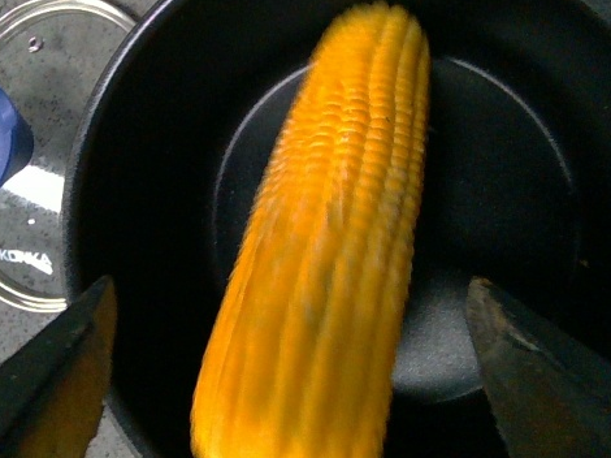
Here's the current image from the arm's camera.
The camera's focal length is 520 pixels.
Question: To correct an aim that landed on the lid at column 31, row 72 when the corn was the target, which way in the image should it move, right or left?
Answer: right

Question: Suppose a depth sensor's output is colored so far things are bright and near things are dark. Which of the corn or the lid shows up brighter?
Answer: the lid

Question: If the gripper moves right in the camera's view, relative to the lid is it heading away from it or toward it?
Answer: away from it

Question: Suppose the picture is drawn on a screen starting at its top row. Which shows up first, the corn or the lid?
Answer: the lid

